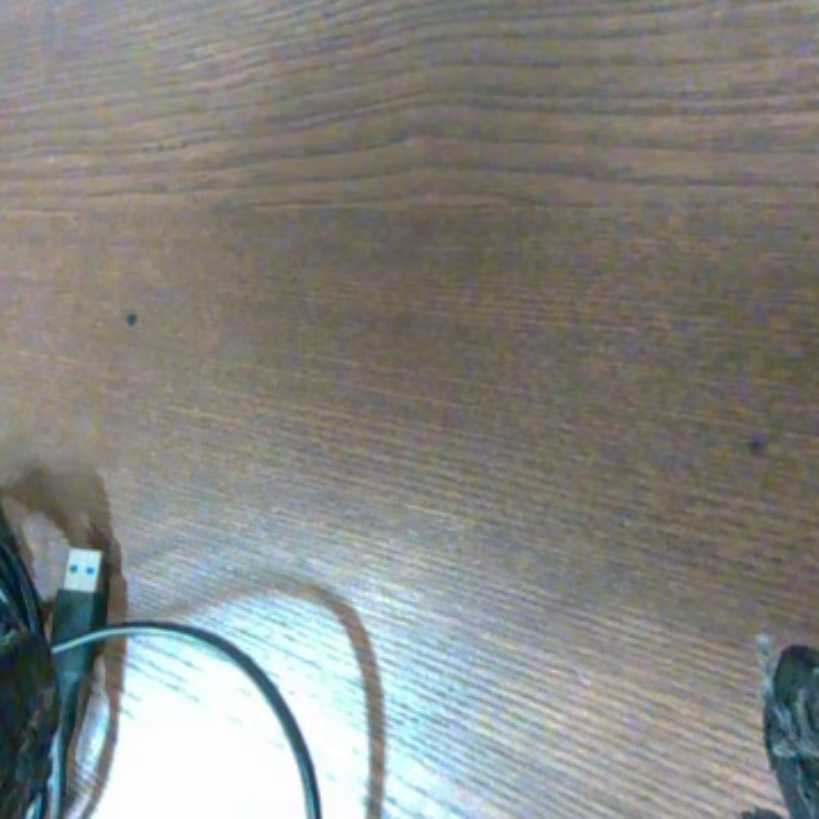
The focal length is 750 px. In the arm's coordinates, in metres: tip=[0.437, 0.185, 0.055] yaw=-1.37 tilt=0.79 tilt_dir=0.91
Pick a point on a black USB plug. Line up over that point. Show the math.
Black USB plug: pixel (83, 598)
Where the gripper would land: (598, 618)
Gap right in the image ≈ -0.168 m
Gap up in the image ≈ -0.007 m (measured parallel to the ground, though from here the point appears above the landing spot)
Image right, in the arm's axes = (cos(yaw), sin(yaw)) = (cos(-1.37), sin(-1.37)) = (0.199, -0.980)
Image up, in the arm's axes = (-sin(yaw), cos(yaw)) = (0.980, 0.199)
Move = gap right × image right + gap up × image up = -0.168 × (0.199, -0.980) + (-0.007) × (0.980, 0.199) = (-0.040, 0.163) m
Target = tip + move = (0.437, 0.185) + (-0.040, 0.163) = (0.397, 0.348) m
Distance to move = √((-0.040)² + 0.163²) = 0.168 m
Lined up before the move (within 0.02 m)? 0.168 ≥ 0.02, so no
